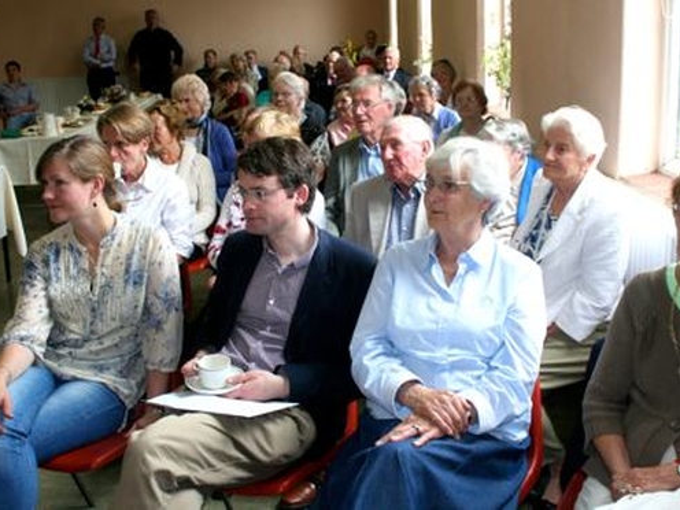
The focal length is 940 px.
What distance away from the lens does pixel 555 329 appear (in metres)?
3.08

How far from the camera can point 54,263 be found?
266 cm

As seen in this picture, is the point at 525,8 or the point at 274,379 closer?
the point at 274,379

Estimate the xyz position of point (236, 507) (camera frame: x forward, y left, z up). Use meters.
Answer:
(3.07, 0.34, -0.82)

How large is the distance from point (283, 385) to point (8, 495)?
73 cm

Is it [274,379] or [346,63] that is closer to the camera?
[274,379]

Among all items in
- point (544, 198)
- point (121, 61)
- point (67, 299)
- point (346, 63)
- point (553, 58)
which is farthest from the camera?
point (121, 61)

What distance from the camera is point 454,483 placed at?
205cm

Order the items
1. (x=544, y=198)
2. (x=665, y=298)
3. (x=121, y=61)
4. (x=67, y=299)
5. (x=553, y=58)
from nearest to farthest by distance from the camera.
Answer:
(x=665, y=298), (x=67, y=299), (x=544, y=198), (x=553, y=58), (x=121, y=61)

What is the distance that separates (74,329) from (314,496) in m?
0.86

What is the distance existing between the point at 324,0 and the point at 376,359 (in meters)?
14.8

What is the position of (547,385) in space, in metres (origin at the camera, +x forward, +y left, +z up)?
(2.95, -0.65, -0.41)

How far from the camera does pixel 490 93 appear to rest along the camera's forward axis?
816 centimetres

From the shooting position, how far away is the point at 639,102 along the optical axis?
169 inches

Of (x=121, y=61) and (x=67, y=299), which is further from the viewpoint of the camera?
(x=121, y=61)

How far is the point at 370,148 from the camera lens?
408cm

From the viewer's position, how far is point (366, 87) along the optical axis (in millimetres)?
4272

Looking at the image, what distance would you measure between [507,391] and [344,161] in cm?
206

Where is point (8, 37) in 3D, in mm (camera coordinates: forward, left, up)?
(15731, 5512, 3618)

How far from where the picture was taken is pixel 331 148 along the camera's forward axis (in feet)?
15.8

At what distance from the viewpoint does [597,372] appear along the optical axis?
213 cm

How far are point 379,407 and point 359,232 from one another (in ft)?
4.18

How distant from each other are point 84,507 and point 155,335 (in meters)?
0.87
